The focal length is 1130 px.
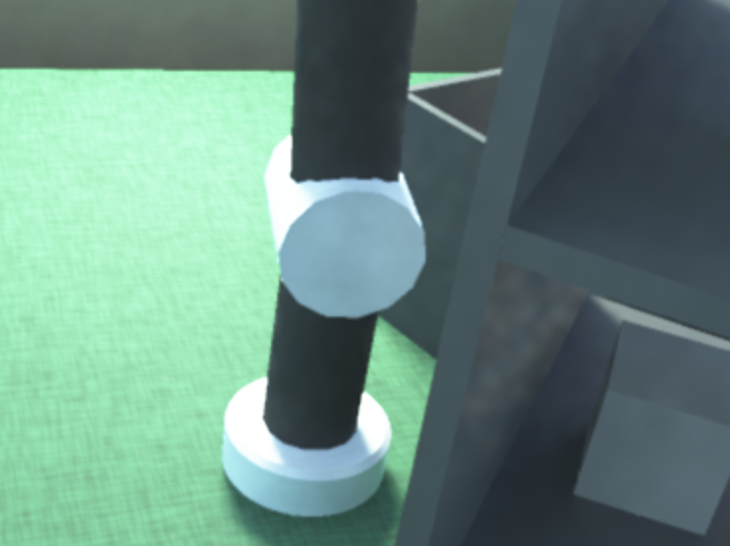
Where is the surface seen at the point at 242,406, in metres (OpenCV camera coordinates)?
(-0.072, 0.079, 0.665)

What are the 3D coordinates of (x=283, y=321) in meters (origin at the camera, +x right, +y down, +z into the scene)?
(-0.043, 0.026, 0.608)

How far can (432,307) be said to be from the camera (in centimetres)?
78.5

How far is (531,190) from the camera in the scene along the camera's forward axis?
0.938ft

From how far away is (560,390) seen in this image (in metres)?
0.492

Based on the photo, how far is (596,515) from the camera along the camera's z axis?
42.6cm

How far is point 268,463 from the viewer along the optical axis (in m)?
0.629

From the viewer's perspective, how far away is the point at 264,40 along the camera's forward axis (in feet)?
4.059

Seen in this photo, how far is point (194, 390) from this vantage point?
72.7 cm

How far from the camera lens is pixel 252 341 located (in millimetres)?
782

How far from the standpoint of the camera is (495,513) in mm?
419
